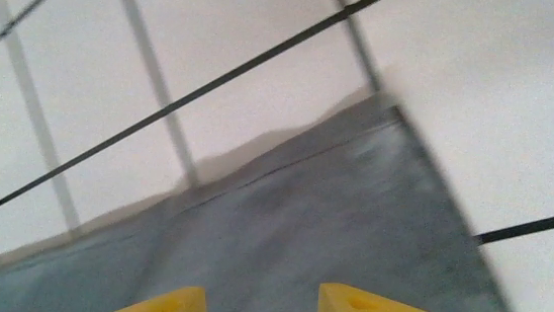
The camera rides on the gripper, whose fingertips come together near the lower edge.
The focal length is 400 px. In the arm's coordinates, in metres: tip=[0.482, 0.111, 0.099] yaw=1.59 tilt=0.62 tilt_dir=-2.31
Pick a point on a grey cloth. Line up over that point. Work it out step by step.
Grey cloth: pixel (313, 235)
Spot straight below the gripper: (353, 228)
Error right in the image ≈ -0.017 m
Error up in the image ≈ -0.004 m
Image right, in the arm's axes = (cos(yaw), sin(yaw)) = (cos(1.59), sin(1.59)) = (-0.019, 1.000)
Image up, in the arm's axes = (-sin(yaw), cos(yaw)) = (-1.000, -0.019)
Move = error right × image right + error up × image up = -0.017 × (-0.019, 1.000) + (-0.004) × (-1.000, -0.019) = (0.004, -0.017) m
Target = tip + move = (0.482, 0.111) + (0.004, -0.017) = (0.486, 0.094) m
Distance to move = √(0.004² + (-0.017)²) = 0.017 m
Lined up before the move (within 0.02 m)? 0.017 < 0.02, so yes
